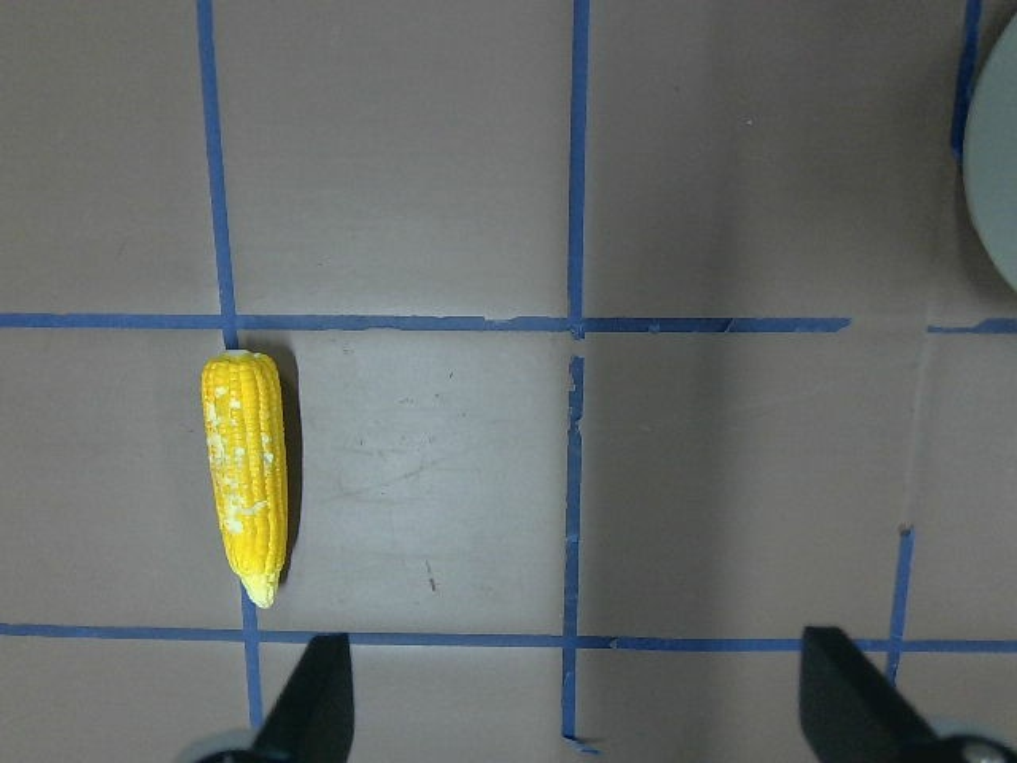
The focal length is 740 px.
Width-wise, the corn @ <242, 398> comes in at 1.8 inches.
